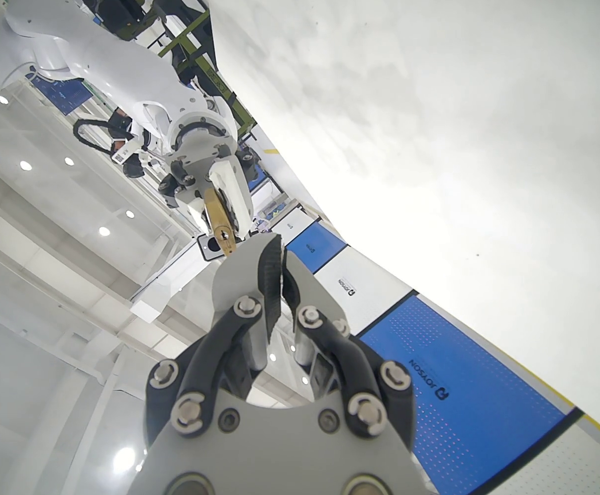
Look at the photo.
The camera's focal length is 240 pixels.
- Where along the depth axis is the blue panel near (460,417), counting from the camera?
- about 1.563 m
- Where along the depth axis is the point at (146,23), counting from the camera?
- about 2.379 m
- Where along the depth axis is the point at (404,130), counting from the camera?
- about 0.193 m
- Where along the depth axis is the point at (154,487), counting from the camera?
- about 0.042 m
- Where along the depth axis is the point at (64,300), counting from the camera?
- about 3.554 m
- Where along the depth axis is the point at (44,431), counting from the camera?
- about 2.666 m
